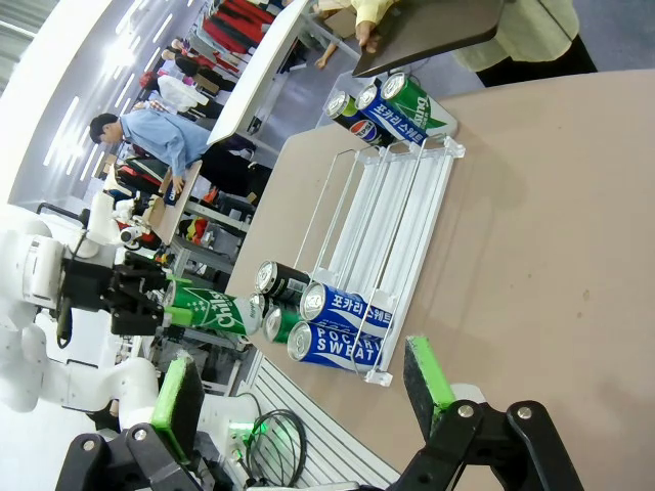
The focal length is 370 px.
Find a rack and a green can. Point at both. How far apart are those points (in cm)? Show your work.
Rack: pixel (381, 234), depth ≈ 62.1 cm
Green can: pixel (206, 309), depth ≈ 47.3 cm
Offset across the image ≈ 27.2 cm
Depth offset = 62.1 − 47.3 = 14.8 cm
Straight-line distance = √(offset across the image² + depth offset²) = √(27.2² + 14.8²) = 31.0 cm
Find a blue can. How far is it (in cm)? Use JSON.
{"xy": [369, 102], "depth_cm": 55.4}
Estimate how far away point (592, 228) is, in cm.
34.6
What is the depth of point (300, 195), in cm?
92.1
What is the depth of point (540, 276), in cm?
38.4
